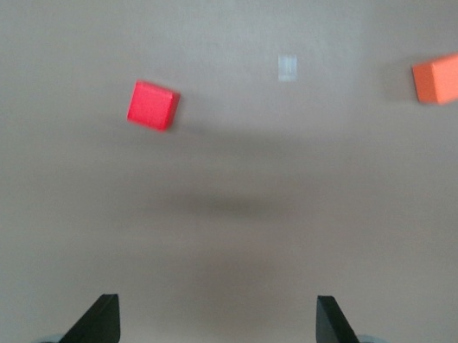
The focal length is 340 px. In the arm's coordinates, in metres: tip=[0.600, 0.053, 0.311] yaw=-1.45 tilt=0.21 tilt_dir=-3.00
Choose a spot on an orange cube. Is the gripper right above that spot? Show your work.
Orange cube: pixel (446, 78)
Going straight down, the gripper lands at: (231, 153)
Gap right in the picture ≈ 0.264 m
Gap up in the picture ≈ 0.099 m
Picture right, in the arm's axes = (cos(yaw), sin(yaw)) = (cos(-1.45), sin(-1.45)) = (0.121, -0.993)
Picture up, in the arm's axes = (-sin(yaw), cos(yaw)) = (0.993, 0.121)
Move = gap right * picture right + gap up * picture up = 0.264 * (0.121, -0.993) + 0.099 * (0.993, 0.121) = (0.130, -0.250) m
Target = tip + move = (0.600, 0.053) + (0.130, -0.250) = (0.730, -0.197) m
Distance to move = sqrt(0.130^2 + (-0.250)^2) = 0.282 m
Lined up (within 0.02 m)? 0.282 >= 0.02, so no
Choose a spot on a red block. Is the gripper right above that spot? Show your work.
Red block: pixel (154, 103)
Going straight down, the gripper lands at: (231, 153)
Gap right in the picture ≈ -0.092 m
Gap up in the picture ≈ 0.076 m
Picture right, in the arm's axes = (cos(yaw), sin(yaw)) = (cos(-1.45), sin(-1.45)) = (0.121, -0.993)
Picture up, in the arm's axes = (-sin(yaw), cos(yaw)) = (0.993, 0.121)
Move = gap right * picture right + gap up * picture up = -0.092 * (0.121, -0.993) + 0.076 * (0.993, 0.121) = (0.064, 0.101) m
Target = tip + move = (0.600, 0.053) + (0.064, 0.101) = (0.664, 0.154) m
Distance to move = sqrt(0.064^2 + 0.101^2) = 0.120 m
Lined up (within 0.02 m)? 0.120 >= 0.02, so no
